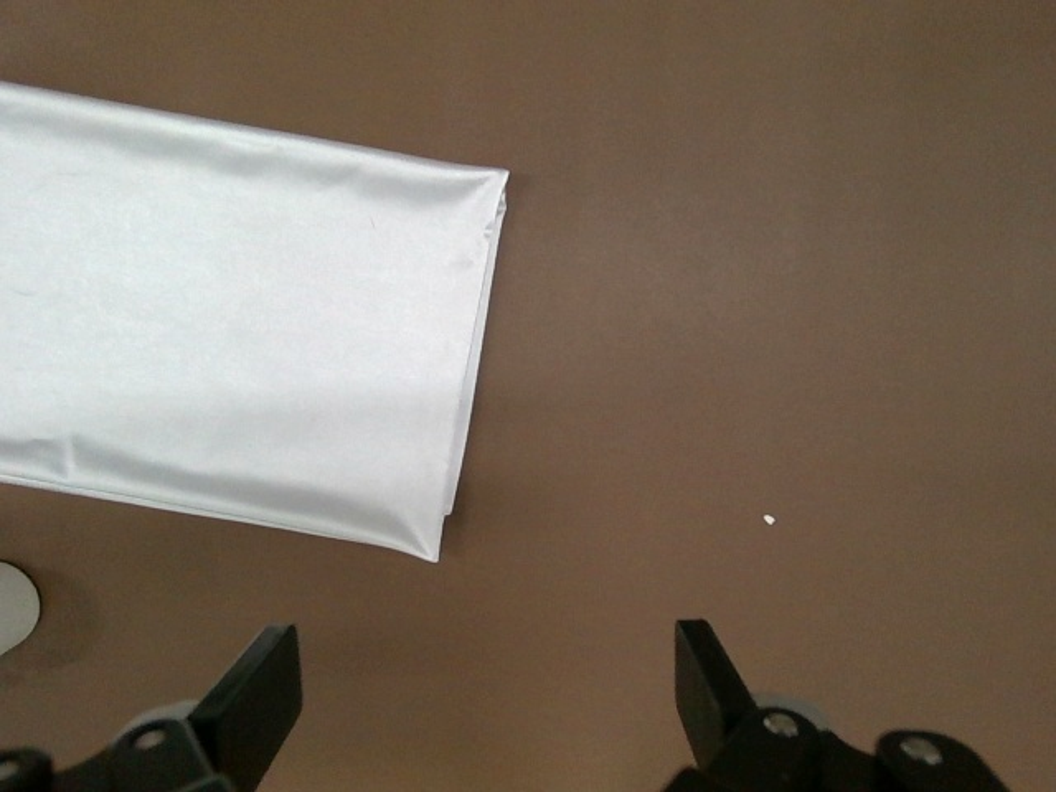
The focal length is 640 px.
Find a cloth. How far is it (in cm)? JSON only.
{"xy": [243, 309], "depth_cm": 56.7}
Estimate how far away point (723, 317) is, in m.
0.568
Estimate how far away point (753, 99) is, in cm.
55.0
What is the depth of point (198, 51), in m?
0.550
